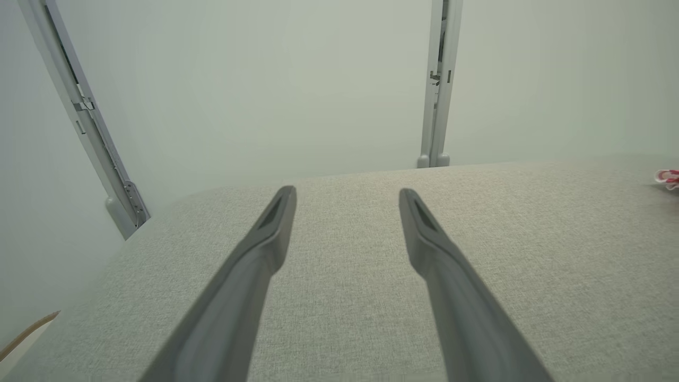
1. I'm trying to tell which is farther from the camera, the spot at 135,297 or the spot at 604,97.
the spot at 604,97
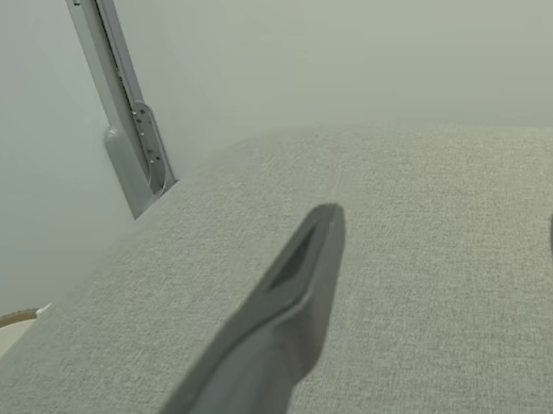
2. I'm trying to tell which is farther from the camera, the spot at 390,229 or the spot at 540,316.
the spot at 390,229
